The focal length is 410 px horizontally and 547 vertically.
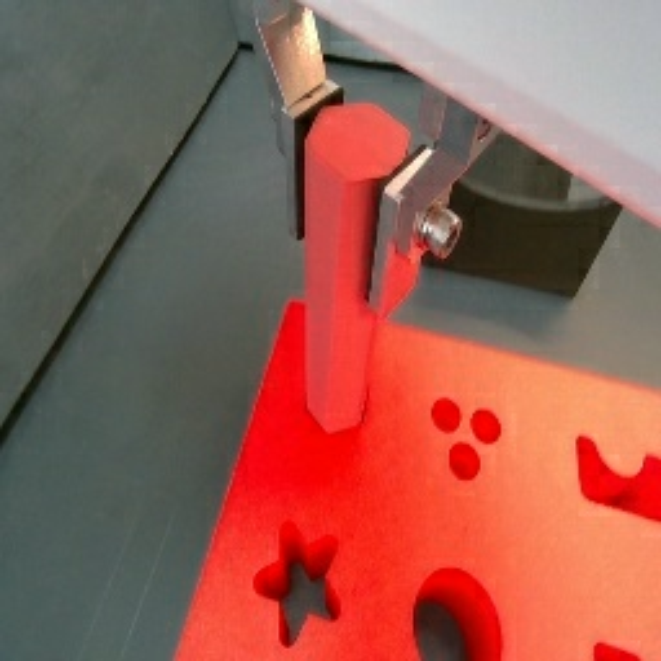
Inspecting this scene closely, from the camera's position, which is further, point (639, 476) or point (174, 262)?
point (174, 262)

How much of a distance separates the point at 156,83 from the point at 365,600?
0.39m

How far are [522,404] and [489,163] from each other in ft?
0.67

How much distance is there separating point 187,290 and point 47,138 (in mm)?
137

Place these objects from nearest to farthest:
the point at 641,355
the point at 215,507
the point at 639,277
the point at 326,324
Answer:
1. the point at 326,324
2. the point at 215,507
3. the point at 641,355
4. the point at 639,277

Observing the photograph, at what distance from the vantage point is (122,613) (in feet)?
0.68

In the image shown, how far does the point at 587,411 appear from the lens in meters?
0.20

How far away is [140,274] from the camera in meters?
0.32

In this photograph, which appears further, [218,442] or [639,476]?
[218,442]

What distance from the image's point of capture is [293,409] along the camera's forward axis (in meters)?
0.21

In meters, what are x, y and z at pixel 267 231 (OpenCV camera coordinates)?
(-0.047, -0.065, 0.343)

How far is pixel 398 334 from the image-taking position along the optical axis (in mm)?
229

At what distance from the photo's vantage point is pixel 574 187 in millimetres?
367

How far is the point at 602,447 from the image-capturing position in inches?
7.71

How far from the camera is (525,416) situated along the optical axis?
0.20 m

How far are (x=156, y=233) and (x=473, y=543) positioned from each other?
29.7 cm

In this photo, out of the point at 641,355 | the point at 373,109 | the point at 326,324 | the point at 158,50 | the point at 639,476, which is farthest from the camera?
the point at 158,50

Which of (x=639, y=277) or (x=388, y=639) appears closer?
(x=388, y=639)

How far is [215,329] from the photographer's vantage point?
29.4 cm

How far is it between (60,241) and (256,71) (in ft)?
0.91

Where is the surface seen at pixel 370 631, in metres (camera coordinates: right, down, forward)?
(0.019, 0.089, 0.160)

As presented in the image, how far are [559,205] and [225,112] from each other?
330mm

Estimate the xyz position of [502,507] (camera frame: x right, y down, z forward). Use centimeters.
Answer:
(8.2, 5.9, 18.3)
